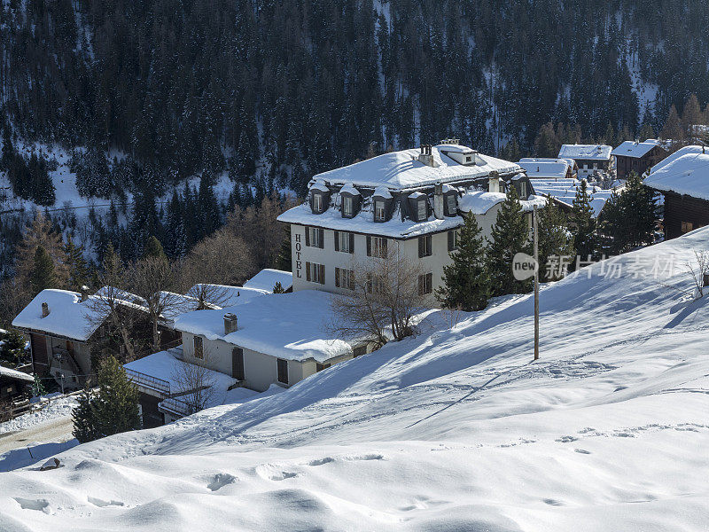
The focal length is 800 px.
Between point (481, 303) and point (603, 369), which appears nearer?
point (603, 369)

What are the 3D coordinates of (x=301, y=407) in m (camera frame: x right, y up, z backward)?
(-1.74, -4.68, -26.36)

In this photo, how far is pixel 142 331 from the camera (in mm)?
47906

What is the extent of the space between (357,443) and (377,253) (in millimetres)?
24909

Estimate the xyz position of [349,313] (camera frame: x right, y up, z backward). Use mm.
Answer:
(-210, -2047, -34406)

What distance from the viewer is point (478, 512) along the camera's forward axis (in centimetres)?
760

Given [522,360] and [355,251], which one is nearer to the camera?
[522,360]

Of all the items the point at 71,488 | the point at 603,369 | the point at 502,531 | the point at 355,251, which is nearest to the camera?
the point at 502,531

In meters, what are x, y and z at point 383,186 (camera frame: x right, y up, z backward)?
(1.50, 4.12, -41.38)

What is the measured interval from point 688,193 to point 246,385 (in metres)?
25.2

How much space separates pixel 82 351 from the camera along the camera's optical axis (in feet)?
157

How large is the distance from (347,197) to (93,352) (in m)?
17.7

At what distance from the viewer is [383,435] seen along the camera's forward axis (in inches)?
701

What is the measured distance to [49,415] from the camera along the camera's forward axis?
134ft

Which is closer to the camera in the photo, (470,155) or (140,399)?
(140,399)

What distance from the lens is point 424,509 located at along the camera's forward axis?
342 inches

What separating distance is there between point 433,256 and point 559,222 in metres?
6.77

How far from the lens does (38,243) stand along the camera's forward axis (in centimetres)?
7900

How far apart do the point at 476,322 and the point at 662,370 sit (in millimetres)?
12943

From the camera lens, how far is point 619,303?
27812mm

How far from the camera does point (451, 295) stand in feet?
116

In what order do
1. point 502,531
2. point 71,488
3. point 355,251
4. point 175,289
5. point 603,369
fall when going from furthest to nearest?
point 175,289 → point 355,251 → point 603,369 → point 71,488 → point 502,531

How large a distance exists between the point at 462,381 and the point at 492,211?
862 inches
